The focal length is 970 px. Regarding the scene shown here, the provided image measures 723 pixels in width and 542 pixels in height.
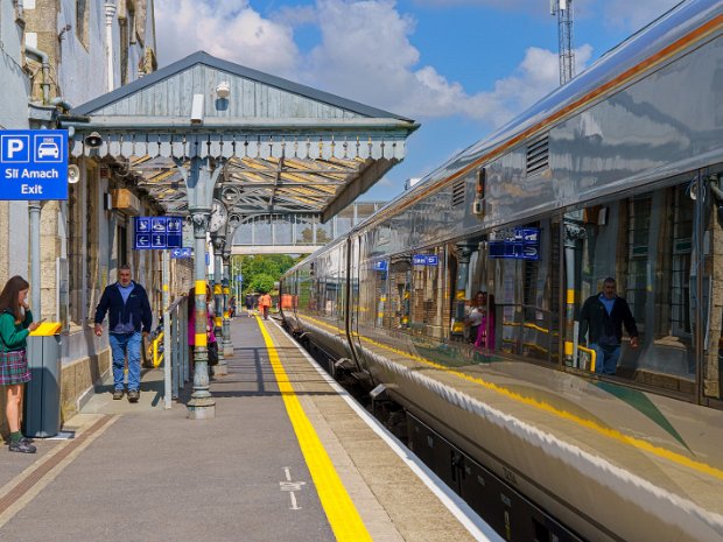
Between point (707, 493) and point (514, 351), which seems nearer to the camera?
point (707, 493)

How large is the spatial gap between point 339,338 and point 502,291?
427 inches

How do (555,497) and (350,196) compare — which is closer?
(555,497)

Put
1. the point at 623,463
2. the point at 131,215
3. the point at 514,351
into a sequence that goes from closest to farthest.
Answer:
the point at 623,463 < the point at 514,351 < the point at 131,215

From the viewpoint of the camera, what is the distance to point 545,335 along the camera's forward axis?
505 centimetres

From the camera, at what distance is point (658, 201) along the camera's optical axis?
3791 mm

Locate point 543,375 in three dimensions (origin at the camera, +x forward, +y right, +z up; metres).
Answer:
(4.98, 0.94, -0.54)

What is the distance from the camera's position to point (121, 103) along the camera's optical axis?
10.6m

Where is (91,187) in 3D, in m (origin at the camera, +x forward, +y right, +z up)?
(14.05, -3.91, 1.22)

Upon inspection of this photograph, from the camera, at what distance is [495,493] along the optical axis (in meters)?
6.30

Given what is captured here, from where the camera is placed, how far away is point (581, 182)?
459 centimetres

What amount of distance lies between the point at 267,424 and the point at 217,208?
694cm

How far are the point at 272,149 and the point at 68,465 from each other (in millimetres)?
4444

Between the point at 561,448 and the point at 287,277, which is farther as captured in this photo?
the point at 287,277

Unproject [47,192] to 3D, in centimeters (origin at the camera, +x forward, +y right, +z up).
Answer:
(872, -283, 70)

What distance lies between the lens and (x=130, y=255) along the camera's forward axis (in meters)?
18.2

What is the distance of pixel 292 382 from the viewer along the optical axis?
1462 cm

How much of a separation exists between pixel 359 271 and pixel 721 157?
35.8 feet

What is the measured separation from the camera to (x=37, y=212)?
889cm

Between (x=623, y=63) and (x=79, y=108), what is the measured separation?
7640 millimetres

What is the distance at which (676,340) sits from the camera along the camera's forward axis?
3586mm

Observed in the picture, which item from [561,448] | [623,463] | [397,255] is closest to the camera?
[623,463]

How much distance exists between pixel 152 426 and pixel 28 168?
2.96 metres
